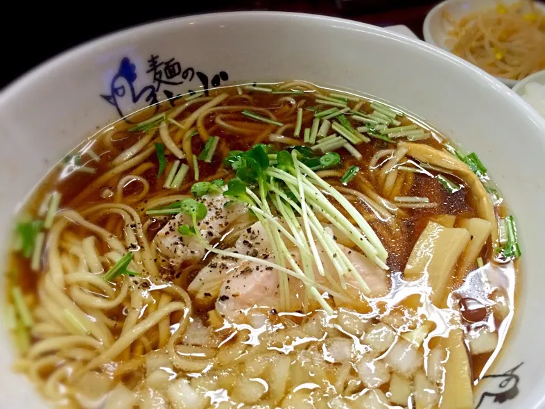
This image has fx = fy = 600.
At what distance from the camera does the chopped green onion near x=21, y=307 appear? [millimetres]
193 mm
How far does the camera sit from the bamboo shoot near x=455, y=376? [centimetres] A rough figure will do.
18 cm
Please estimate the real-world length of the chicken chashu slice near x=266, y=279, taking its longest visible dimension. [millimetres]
66 mm
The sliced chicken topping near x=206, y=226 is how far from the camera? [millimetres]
213 mm
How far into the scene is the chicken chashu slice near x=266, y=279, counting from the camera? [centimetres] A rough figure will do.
20 cm
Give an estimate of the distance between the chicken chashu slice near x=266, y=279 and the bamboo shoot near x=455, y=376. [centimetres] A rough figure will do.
7 cm
